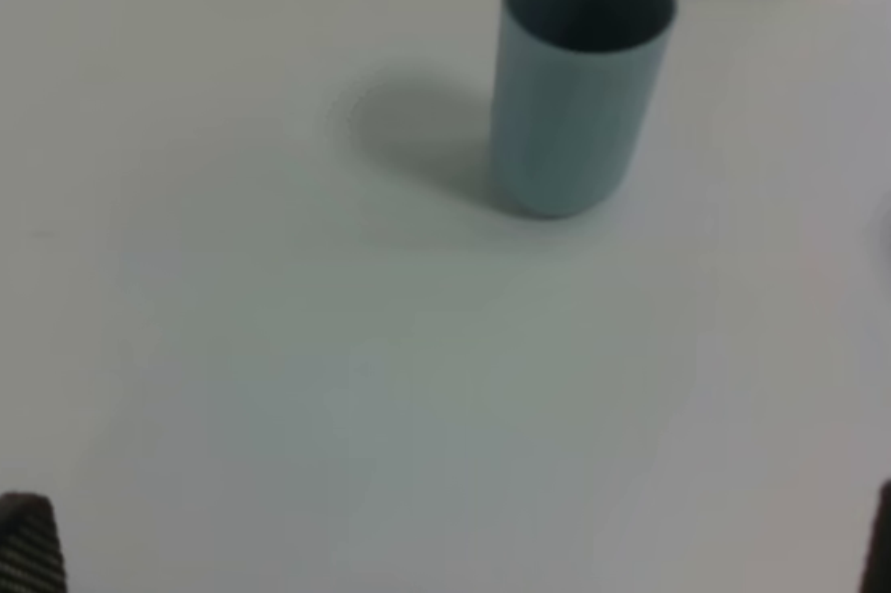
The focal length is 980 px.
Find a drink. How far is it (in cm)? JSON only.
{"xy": [583, 82], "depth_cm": 36.4}
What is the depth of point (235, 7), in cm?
52.0
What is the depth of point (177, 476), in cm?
34.5
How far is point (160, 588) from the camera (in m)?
0.318
